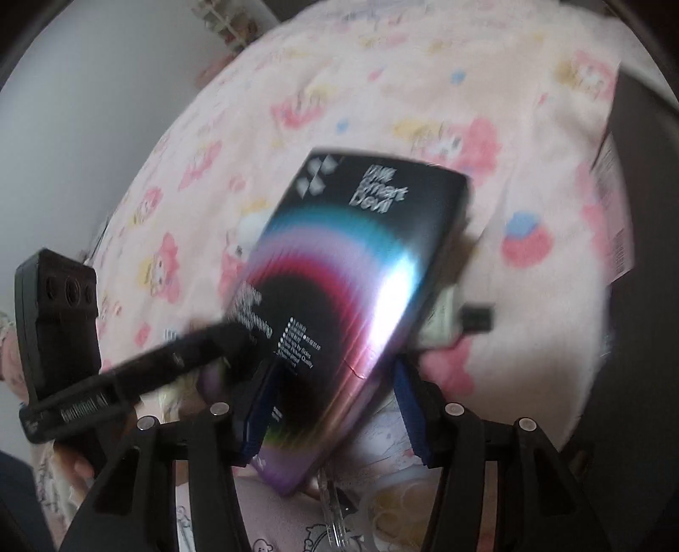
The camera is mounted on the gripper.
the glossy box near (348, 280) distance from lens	10.4 centimetres.
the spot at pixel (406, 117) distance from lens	19.8 centimetres.
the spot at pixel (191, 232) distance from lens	25.8 centimetres.
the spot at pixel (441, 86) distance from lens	18.5 centimetres.
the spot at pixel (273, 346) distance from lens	11.9 centimetres.
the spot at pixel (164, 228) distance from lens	29.1 centimetres.
